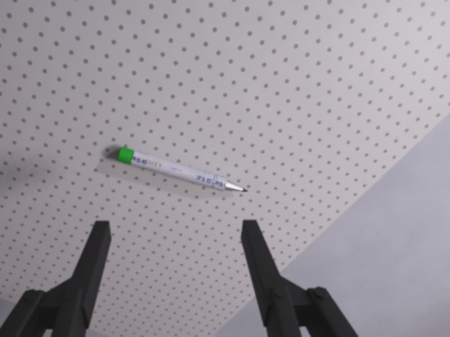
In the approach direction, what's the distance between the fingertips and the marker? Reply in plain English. 9.4 centimeters forward.
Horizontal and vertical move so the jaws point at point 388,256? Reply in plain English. 21.5 centimeters to the right and 13.0 centimeters down, then it's aligned.
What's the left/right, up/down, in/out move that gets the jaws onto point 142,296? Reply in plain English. Point 142,296 is 3.6 centimeters to the left, 17.9 centimeters down and 10.3 centimeters forward.
